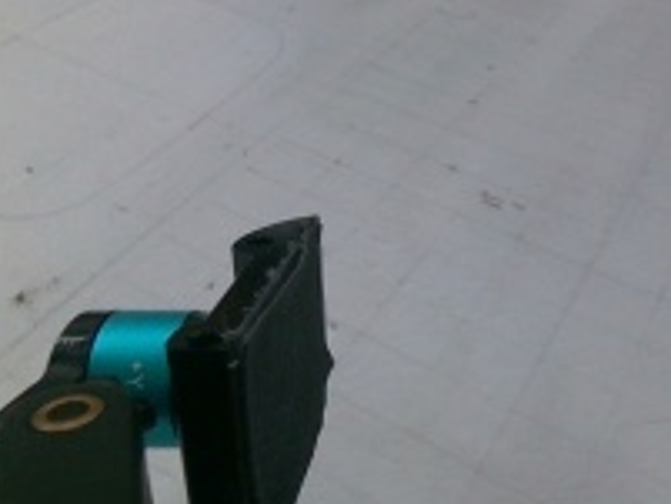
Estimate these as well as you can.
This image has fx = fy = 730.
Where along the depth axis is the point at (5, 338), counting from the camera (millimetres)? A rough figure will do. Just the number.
214
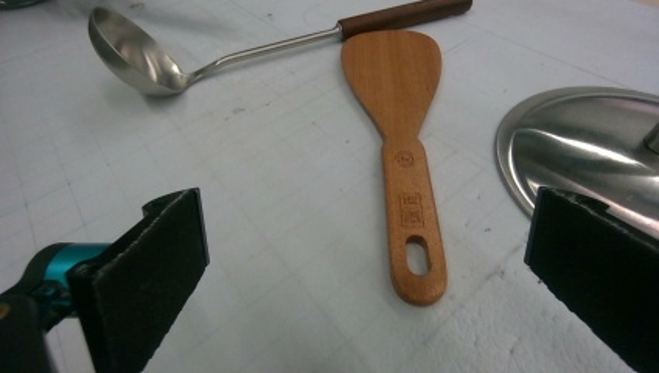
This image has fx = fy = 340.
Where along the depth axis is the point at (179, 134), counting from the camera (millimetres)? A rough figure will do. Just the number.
226
